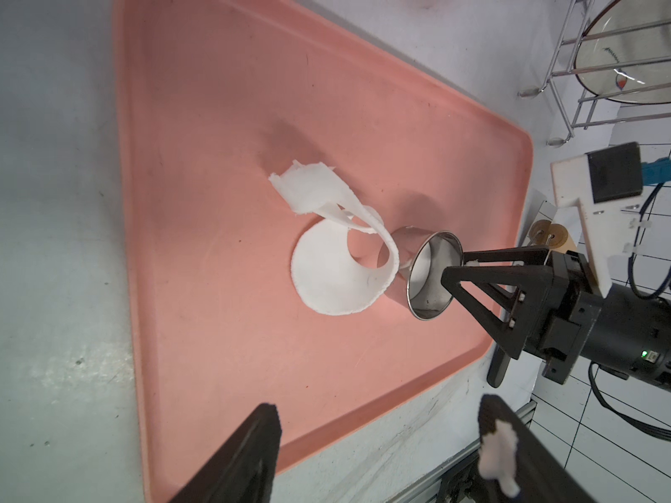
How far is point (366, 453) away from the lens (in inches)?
11.56

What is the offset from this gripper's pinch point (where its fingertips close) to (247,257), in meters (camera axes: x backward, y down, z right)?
(-0.076, -0.047, -0.060)

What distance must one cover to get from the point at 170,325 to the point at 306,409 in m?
0.12

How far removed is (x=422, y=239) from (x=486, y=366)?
32.0 cm

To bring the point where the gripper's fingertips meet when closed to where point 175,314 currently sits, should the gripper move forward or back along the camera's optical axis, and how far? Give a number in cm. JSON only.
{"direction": "forward", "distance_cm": 6.1}

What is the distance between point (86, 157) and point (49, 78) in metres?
0.03

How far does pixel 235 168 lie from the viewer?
0.16 m

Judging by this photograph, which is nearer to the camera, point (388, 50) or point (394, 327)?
point (388, 50)

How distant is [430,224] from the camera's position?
263mm

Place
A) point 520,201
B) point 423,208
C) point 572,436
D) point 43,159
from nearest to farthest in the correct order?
1. point 43,159
2. point 423,208
3. point 520,201
4. point 572,436

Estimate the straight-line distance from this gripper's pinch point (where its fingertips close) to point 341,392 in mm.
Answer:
161

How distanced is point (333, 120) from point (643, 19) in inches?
12.49

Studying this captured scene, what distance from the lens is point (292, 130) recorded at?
0.17 meters

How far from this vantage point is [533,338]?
0.19 m

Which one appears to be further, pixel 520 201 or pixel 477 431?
pixel 477 431

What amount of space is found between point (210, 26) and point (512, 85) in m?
0.30

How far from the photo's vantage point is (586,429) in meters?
0.55

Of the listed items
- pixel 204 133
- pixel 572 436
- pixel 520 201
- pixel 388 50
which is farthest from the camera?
pixel 572 436

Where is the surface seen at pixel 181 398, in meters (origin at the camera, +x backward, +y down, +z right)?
(-0.169, 0.078, -0.086)

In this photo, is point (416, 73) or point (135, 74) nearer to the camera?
point (135, 74)

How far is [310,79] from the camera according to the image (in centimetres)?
16.7

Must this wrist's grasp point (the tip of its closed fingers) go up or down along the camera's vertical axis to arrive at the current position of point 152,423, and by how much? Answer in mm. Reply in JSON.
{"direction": "down", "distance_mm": 38}

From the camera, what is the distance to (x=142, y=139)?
0.13 metres

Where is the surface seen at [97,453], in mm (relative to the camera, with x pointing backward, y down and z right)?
(-154, 95, -119)

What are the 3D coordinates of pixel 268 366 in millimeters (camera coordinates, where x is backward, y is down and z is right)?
(-196, 73, -44)

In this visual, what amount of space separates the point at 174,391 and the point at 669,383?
29.6 cm

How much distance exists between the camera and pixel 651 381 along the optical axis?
6.53 inches
